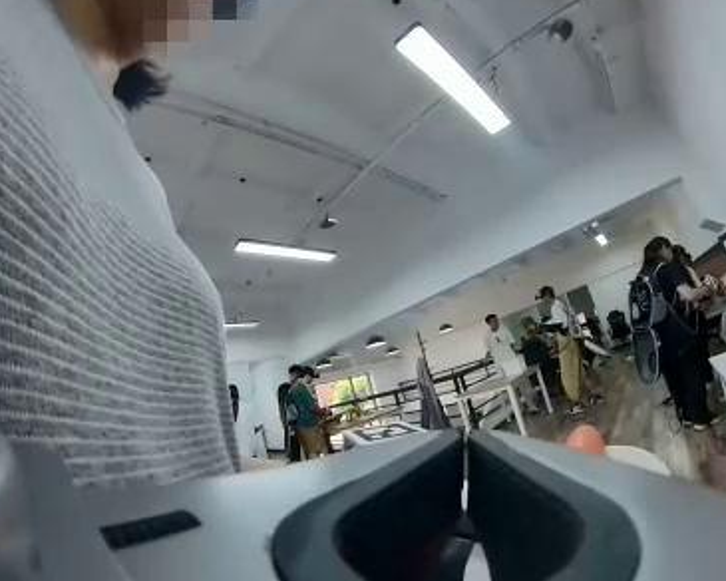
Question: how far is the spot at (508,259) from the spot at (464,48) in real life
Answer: 2.27 m.

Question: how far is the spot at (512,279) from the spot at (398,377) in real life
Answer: 2.39 m.

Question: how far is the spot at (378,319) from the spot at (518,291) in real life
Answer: 2.20 m.

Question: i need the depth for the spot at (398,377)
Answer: 4.73 m.

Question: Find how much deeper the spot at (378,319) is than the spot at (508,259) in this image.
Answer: 1.43 m.

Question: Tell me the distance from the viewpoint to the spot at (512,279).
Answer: 4.22 m.

